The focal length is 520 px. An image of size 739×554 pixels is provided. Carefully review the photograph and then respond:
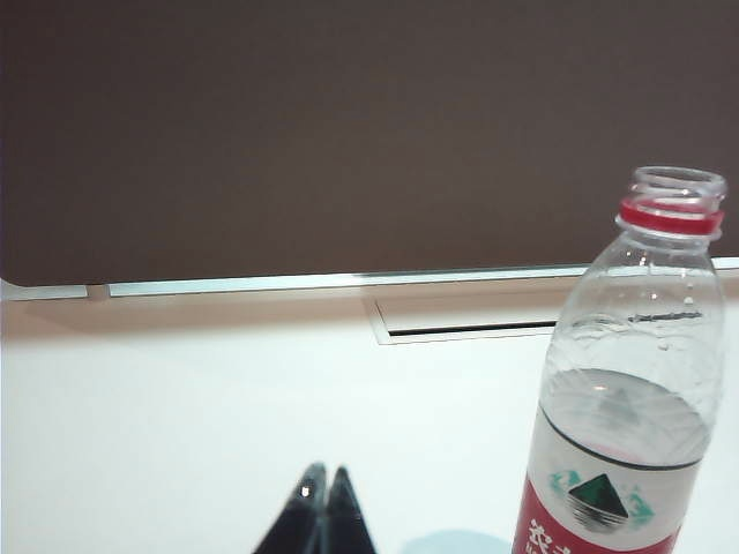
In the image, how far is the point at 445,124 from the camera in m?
0.577

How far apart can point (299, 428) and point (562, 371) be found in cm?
25.2

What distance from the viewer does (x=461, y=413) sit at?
1.394 feet

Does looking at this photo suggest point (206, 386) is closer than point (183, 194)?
Yes

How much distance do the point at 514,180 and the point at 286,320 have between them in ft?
1.021

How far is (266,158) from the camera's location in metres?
0.564

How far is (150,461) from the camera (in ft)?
1.207

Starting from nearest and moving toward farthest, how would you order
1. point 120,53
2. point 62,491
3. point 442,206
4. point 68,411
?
point 62,491 < point 68,411 < point 120,53 < point 442,206

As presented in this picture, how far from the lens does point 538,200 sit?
63.9 cm

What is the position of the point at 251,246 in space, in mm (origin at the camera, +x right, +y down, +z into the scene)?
(-148, -37, 607)

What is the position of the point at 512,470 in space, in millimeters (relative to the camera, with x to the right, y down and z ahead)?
(92, 134, 366)

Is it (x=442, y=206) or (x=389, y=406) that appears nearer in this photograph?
(x=389, y=406)

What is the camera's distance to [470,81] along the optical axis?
56.1 cm

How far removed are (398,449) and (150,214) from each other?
0.377m

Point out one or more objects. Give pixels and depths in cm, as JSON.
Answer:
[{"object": "bottle", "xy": [631, 392], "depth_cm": 18.7}]

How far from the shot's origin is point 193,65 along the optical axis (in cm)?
51.2

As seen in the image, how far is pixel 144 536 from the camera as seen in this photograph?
30.8cm

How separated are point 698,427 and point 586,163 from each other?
1.633 feet
